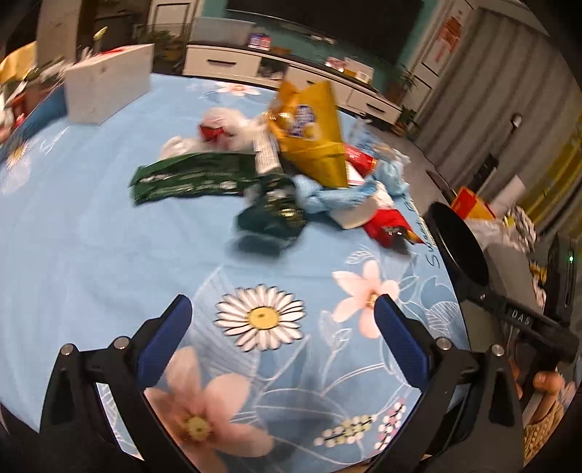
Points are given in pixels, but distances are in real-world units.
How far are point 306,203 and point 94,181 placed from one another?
0.25 metres

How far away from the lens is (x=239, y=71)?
55.16 inches

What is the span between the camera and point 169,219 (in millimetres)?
197

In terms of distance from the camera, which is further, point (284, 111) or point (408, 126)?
point (408, 126)

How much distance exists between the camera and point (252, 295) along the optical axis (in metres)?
0.18

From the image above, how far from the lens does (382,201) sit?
291 millimetres

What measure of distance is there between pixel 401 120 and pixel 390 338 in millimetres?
2706

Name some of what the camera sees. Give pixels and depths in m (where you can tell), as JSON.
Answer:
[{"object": "red packet", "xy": [389, 225], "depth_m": 0.251}, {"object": "dark green wrapper", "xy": [273, 214], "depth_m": 0.179}, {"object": "blue flowered tablecloth", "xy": [91, 237], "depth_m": 0.156}, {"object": "white box", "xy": [108, 83]}, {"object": "long green wrapper", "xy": [190, 177], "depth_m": 0.212}, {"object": "yellow snack bag", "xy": [313, 134], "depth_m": 0.199}]

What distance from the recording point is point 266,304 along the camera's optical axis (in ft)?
0.59

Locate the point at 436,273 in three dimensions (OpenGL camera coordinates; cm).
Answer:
(23.0, -5.8, -27.2)

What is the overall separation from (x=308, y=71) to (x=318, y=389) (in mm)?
1968

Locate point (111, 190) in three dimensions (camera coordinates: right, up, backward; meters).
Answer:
(-0.190, 0.049, -0.193)

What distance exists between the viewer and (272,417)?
123 millimetres

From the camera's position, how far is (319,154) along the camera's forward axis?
20.9 cm

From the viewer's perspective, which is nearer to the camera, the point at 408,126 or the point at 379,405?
the point at 379,405

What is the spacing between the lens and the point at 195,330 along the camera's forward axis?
0.15 meters

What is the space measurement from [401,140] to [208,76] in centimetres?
206.9
